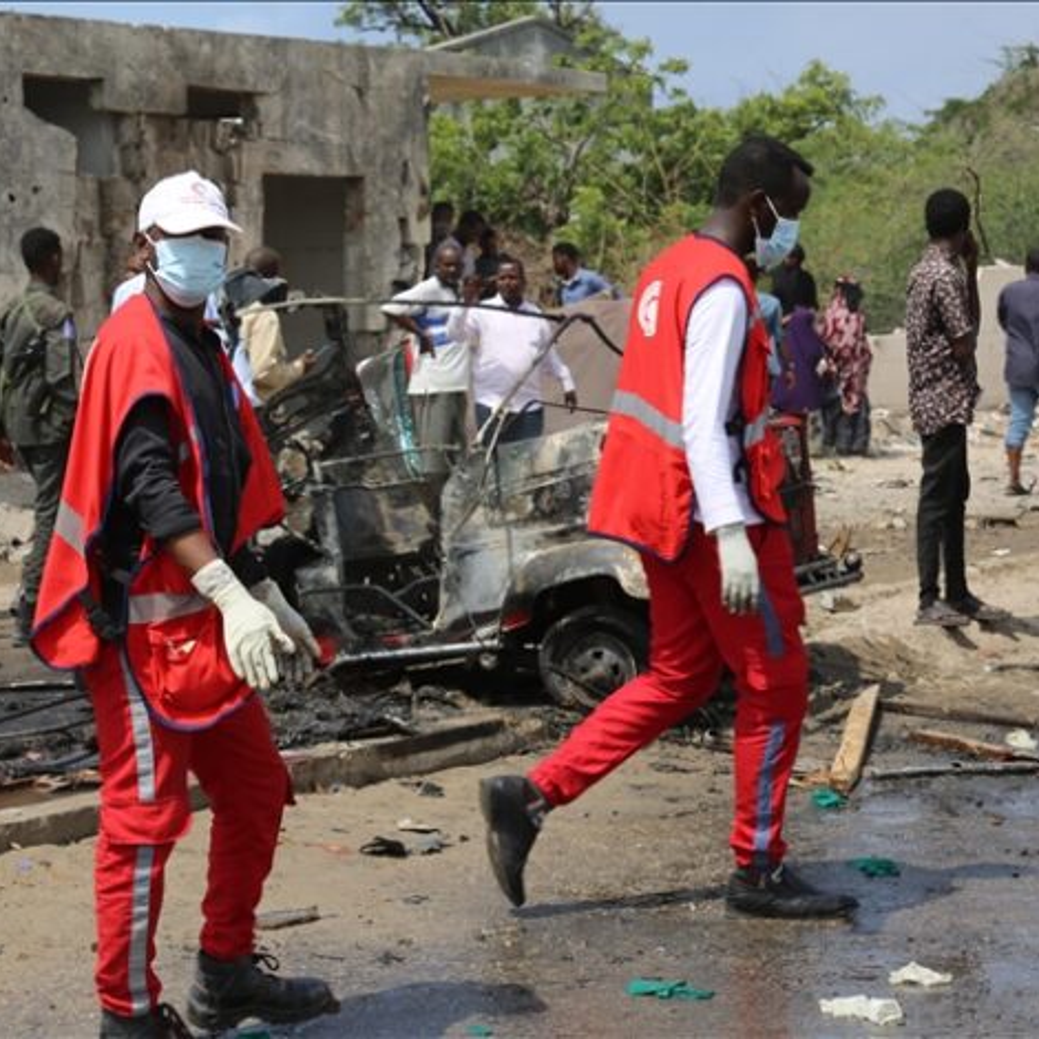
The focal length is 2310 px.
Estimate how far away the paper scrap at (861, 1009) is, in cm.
512.1
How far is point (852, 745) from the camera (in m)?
7.996
